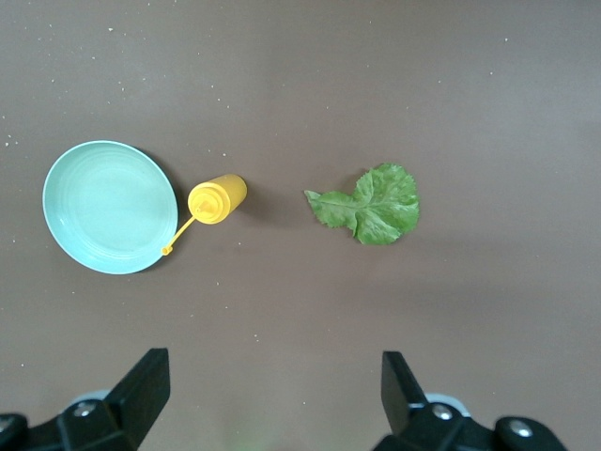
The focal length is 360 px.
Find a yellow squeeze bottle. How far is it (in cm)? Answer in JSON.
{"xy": [216, 199], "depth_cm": 39.6}
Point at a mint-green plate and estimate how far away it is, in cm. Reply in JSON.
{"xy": [107, 207], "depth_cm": 54.7}
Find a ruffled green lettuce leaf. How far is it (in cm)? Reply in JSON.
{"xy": [367, 205], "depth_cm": 53.6}
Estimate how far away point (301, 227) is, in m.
0.555
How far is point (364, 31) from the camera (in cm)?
49.2
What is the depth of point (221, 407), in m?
0.630
